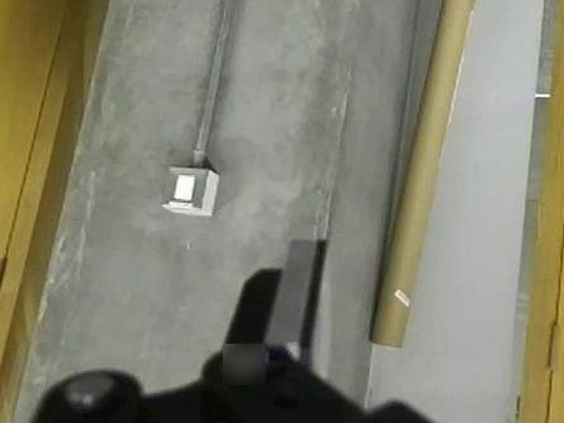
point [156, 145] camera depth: 6.1 feet
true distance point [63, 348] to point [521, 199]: 3.6 feet
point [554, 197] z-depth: 6.6 feet
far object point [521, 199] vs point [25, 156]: Point [25, 156]
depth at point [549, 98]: 6.8 feet
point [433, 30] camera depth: 7.3 feet
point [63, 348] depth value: 6.0 feet
